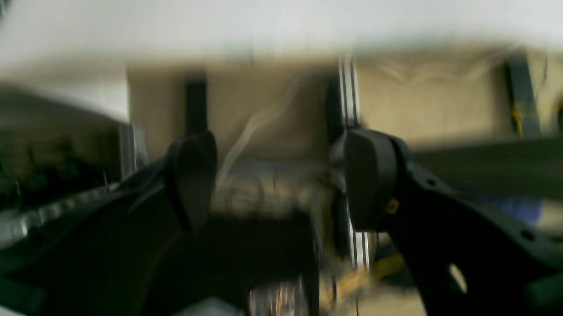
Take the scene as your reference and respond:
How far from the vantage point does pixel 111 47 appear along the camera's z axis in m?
0.16

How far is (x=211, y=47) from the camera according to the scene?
0.15m

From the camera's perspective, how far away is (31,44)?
163 mm

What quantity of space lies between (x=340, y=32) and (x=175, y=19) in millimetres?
103

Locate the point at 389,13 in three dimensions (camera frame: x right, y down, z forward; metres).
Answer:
(0.060, -0.085, 0.138)

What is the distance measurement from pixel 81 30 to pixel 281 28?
0.14 m

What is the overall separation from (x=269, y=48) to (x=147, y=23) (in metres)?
0.08

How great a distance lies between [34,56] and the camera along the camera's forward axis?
16.3 centimetres

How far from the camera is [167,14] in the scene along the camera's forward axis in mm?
151

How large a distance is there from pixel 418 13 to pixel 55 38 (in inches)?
9.31

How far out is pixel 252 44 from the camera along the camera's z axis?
0.479 feet

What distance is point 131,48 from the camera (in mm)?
154

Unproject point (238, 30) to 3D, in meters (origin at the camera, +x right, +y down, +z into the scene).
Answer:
(-0.030, -0.080, 0.147)

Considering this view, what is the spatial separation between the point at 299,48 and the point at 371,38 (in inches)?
1.65

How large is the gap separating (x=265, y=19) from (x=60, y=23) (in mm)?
144

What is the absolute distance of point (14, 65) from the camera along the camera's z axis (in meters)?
0.17

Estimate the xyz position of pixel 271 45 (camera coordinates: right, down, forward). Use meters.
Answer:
(-0.009, -0.070, 0.144)

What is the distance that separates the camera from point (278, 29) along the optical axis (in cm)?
14.4
